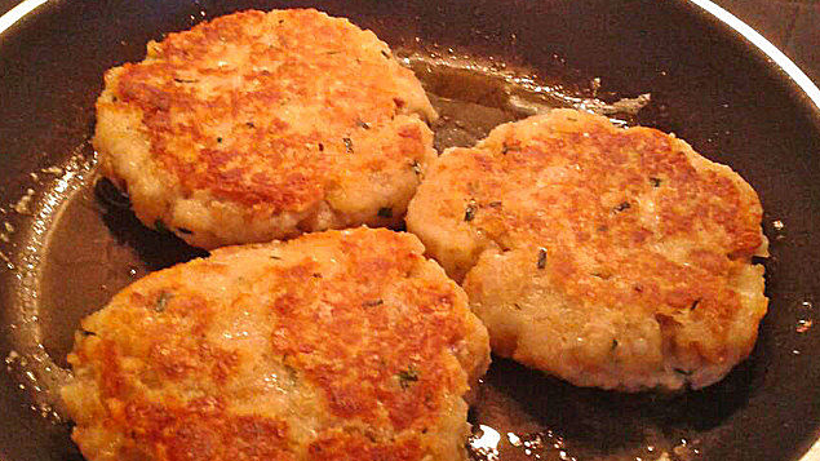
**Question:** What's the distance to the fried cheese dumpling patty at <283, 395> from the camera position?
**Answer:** 41.1 centimetres

